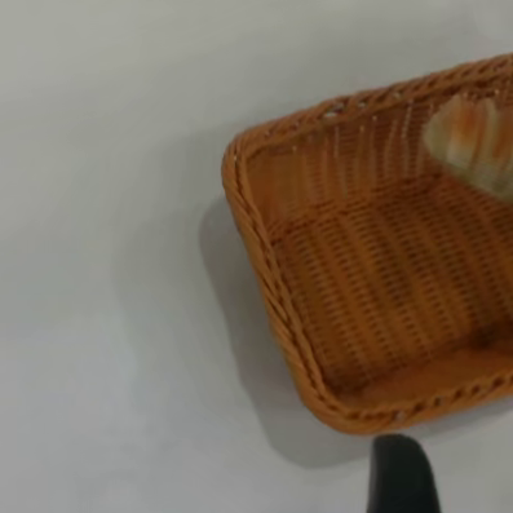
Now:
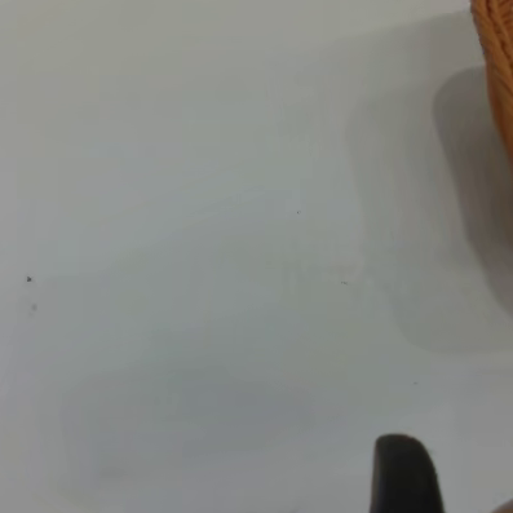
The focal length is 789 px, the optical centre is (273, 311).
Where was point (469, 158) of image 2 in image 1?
[235, 283]
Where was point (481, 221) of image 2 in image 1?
[250, 356]
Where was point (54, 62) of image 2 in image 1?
out of view
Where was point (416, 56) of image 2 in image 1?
[175, 161]
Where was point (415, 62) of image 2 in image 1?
[174, 169]
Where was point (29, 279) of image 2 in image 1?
out of view
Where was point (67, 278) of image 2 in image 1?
out of view
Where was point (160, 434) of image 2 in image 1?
out of view
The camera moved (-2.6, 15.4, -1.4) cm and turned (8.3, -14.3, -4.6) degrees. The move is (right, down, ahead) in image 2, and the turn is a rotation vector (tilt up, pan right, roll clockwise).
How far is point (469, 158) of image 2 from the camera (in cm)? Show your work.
Match in image 1: (235, 283)
Lens distortion: small
With the camera's turn undone = (235, 283) rotated by (-8.3, 14.3, 4.6) degrees = (432, 404)
Disparity in y = 404 − 158 = 246 px
Pixels from centre = 404 − 311 = 93 px
Depth = (focal length × move down − pixels from centre × move ahead) / disparity = (789 × 15.4 − 93 × (-1.4)) / 246 = (12150.6 − (-130.2)) / 246 = 12280.8 / 246 = 49.9 cm
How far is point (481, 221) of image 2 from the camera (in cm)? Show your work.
Match in image 1: (250, 356)
Lens distortion: small
With the camera's turn undone = (250, 356) rotated by (-8.3, 14.3, 4.6) degrees = (443, 482)
Disparity in y = 482 − 221 = 261 px
Pixels from centre = 482 − 311 = 171 px
Depth = (focal length × move down − pixels from centre × move ahead) / disparity = (789 × 15.4 − 171 × (-1.4)) / 261 = (12150.6 − (-239.4)) / 261 = 12390 / 261 = 47.5 cm
